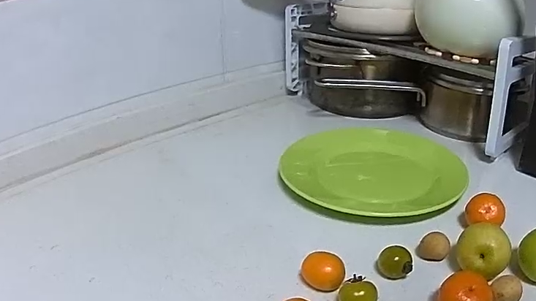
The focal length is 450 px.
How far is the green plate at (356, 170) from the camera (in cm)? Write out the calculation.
Actual span ~ 22.1 cm
Opposite edges: (278, 169), (468, 175)
Apparent span = sqrt((468 - 278)**2 + (175 - 169)**2) = 190 px
Distance = focal length * actual span / apparent span = 450 * 22.1 / 190 = 52.3 cm
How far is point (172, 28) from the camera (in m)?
0.623
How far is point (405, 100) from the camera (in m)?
0.706
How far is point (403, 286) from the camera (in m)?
0.367
